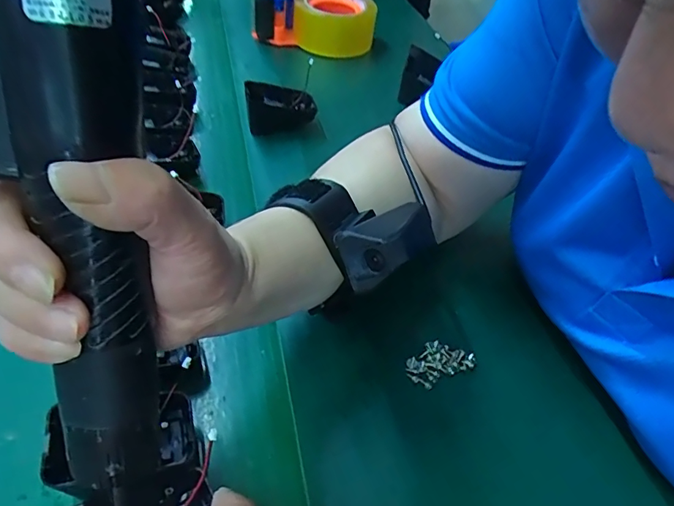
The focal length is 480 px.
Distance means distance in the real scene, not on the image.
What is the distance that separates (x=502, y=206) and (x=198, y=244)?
0.244 metres

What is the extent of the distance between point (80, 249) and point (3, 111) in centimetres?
4.5

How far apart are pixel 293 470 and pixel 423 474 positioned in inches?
2.87

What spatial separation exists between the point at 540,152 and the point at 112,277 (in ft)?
0.764

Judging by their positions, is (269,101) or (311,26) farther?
(311,26)

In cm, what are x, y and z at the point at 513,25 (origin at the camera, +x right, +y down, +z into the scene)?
(9.3, -12.0, 25.2)

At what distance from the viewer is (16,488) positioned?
252 mm

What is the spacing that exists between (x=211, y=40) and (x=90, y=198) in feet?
1.946

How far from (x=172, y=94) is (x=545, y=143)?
384mm

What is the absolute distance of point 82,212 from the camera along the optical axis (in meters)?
0.131

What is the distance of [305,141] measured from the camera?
47.8cm

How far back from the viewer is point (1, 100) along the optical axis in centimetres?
13.8

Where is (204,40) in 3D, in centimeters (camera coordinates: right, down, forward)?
(-17.2, -27.6, 62.3)

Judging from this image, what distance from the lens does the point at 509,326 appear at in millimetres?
317

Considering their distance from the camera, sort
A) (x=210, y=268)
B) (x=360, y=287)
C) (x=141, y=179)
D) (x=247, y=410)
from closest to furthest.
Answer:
(x=141, y=179) < (x=210, y=268) < (x=360, y=287) < (x=247, y=410)

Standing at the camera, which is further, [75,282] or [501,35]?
[501,35]

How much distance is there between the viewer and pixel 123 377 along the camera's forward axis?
171 mm

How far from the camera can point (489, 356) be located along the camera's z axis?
0.308 metres

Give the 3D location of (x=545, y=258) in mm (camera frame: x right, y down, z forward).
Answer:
(125, 3, 287)

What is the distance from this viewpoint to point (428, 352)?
0.308 m

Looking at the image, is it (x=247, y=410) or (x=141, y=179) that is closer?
(x=141, y=179)

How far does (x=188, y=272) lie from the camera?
0.167 meters

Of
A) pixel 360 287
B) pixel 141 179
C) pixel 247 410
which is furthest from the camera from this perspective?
pixel 247 410
